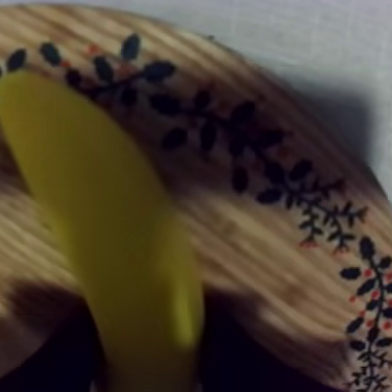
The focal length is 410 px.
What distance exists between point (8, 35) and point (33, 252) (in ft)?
0.242

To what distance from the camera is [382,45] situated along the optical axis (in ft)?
0.430

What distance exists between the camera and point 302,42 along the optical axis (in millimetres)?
130

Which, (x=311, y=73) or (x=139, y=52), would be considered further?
(x=311, y=73)

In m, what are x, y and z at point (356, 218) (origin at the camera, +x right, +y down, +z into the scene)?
(0.055, 0.007, 0.129)

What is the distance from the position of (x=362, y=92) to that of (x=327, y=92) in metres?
0.014

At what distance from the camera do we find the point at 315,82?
0.134m

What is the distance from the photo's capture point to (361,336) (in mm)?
143

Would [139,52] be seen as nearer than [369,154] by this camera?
Yes

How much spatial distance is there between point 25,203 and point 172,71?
6.4 cm

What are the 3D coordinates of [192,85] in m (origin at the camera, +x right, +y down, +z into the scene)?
(-0.001, -0.033, 0.116)

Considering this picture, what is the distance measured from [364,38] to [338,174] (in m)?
0.053

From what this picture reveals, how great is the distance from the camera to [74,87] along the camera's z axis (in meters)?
0.106

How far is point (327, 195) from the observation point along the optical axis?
127 mm

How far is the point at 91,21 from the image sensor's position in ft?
0.356

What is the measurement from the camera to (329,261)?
13.3 centimetres
